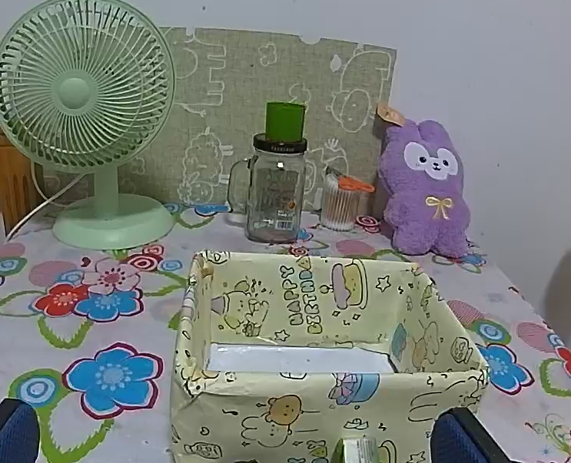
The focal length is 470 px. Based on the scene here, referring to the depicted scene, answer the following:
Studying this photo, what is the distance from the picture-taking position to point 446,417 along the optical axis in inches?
4.10

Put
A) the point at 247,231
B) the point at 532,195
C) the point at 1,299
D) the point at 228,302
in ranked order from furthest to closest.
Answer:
1. the point at 532,195
2. the point at 247,231
3. the point at 1,299
4. the point at 228,302

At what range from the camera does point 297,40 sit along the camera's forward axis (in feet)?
2.25

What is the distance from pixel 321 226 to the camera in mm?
730

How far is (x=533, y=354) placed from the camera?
46.1 cm

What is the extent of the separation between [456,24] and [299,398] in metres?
0.68

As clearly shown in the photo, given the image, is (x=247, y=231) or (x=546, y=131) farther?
(x=546, y=131)

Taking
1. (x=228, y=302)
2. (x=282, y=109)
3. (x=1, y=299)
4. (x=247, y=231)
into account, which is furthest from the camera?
(x=247, y=231)

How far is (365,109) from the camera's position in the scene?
737mm

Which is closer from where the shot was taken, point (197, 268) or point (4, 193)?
point (197, 268)

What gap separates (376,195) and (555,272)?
46.6cm

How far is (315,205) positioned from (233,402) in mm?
557

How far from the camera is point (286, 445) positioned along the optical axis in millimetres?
266

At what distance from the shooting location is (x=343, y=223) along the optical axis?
2.341 feet

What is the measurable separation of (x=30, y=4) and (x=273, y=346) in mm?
632

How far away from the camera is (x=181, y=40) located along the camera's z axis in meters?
0.67

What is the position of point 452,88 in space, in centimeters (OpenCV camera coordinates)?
(28.2, -24.1, 73.5)

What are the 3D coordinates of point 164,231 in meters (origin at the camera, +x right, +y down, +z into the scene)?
(-0.167, -0.001, 0.641)

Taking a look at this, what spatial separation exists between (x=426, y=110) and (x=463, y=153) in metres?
0.10

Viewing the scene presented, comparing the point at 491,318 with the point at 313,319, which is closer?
the point at 313,319

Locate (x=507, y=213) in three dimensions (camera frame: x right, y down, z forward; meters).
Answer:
(0.425, -0.039, 0.833)

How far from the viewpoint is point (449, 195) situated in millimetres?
667

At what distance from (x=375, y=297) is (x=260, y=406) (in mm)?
182
